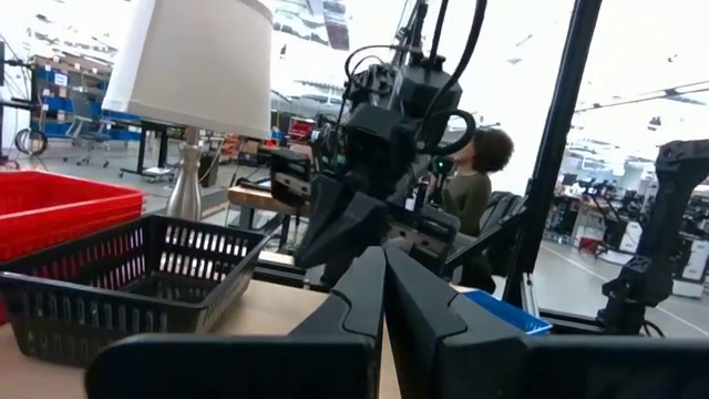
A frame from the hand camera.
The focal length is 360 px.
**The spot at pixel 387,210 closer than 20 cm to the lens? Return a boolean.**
false

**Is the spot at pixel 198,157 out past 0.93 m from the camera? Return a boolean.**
false

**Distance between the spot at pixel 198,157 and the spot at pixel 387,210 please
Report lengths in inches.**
17.7

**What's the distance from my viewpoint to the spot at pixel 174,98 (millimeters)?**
487

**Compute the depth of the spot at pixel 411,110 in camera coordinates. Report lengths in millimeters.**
310

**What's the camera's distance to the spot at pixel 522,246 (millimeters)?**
739

